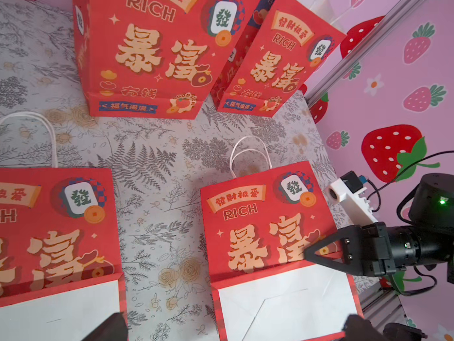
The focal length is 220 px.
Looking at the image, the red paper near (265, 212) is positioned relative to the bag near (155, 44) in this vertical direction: down.
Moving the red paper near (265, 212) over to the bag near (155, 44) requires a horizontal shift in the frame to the left.
